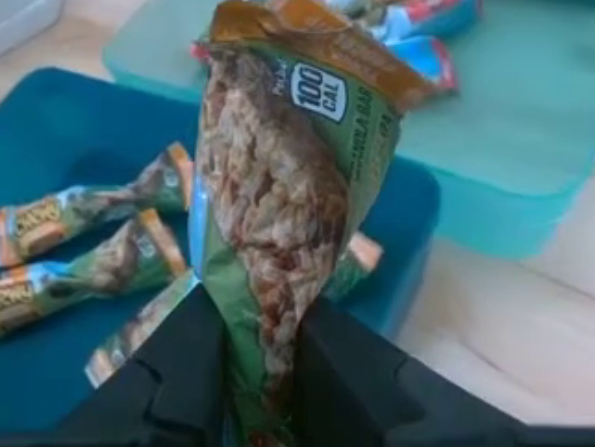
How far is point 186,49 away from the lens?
39.3 cm

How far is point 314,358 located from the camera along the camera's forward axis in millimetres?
81

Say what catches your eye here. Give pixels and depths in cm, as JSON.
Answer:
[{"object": "tan-brown granola bar", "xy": [290, 182], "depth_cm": 8.9}]

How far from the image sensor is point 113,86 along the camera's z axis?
1.063ft

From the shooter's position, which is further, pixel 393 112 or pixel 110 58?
pixel 110 58

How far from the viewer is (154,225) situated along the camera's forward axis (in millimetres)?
306

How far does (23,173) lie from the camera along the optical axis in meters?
0.36

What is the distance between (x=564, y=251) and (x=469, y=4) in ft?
0.49

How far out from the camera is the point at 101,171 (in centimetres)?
37.7

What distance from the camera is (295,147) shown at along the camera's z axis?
0.09 metres

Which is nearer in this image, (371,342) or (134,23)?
(371,342)

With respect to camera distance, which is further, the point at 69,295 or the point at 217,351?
the point at 69,295

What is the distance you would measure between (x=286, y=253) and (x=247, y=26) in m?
0.04

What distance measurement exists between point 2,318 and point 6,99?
12.9 centimetres

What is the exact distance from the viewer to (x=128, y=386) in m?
0.07

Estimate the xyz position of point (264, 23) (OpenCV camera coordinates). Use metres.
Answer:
(-0.005, -0.031, 0.092)

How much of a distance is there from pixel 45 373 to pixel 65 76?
0.564 ft

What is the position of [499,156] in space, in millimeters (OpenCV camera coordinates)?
(103, -35, 335)
